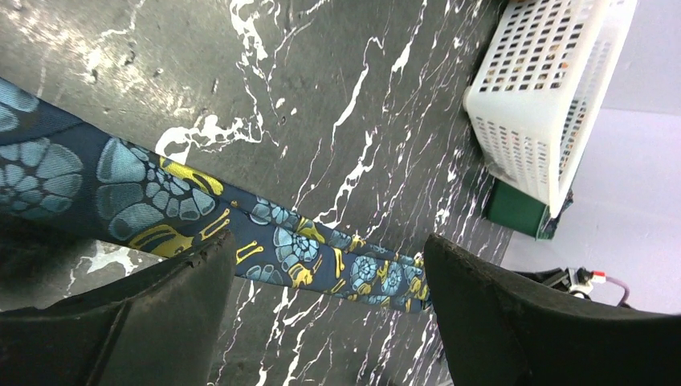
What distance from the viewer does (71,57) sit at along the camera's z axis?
0.385 feet

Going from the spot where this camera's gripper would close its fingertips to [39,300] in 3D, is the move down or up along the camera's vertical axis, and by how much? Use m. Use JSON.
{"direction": "down", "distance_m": 0.022}

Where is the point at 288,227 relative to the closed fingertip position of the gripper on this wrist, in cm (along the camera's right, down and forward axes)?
(-2.6, 0.2, 7.0)

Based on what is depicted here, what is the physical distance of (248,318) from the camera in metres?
0.220

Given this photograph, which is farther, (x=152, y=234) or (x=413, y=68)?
(x=413, y=68)

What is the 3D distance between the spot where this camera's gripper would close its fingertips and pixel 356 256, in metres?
0.141

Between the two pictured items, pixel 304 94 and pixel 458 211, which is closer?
pixel 304 94

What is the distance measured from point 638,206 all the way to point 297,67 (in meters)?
0.869

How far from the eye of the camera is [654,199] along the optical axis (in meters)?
0.725

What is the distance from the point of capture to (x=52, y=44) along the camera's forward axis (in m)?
0.113

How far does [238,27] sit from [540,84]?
28.0 cm

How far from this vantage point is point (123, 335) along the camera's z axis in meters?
0.069

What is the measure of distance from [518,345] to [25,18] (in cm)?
16.4

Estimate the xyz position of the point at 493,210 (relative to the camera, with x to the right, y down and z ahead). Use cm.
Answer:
(27.0, 2.4, 58.7)

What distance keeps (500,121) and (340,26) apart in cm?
22.1

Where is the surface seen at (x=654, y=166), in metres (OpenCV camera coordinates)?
(0.691, -0.064, 0.740)

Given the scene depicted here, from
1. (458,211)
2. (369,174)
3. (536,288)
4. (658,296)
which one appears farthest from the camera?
(658,296)

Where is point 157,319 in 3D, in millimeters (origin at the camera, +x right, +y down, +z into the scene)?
(-42, 30, 83)

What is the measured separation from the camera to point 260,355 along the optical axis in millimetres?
239

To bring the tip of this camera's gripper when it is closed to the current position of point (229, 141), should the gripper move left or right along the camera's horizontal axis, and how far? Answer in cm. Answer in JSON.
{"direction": "left", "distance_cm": 5.0}

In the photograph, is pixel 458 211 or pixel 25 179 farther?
pixel 458 211

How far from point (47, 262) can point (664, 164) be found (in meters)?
1.016

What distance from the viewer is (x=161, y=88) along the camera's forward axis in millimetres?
142

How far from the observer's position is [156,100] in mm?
142

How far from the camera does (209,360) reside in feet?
0.387

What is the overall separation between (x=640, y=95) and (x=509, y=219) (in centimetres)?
43.7

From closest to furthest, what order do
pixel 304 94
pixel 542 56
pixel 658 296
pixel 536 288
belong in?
pixel 536 288, pixel 304 94, pixel 542 56, pixel 658 296
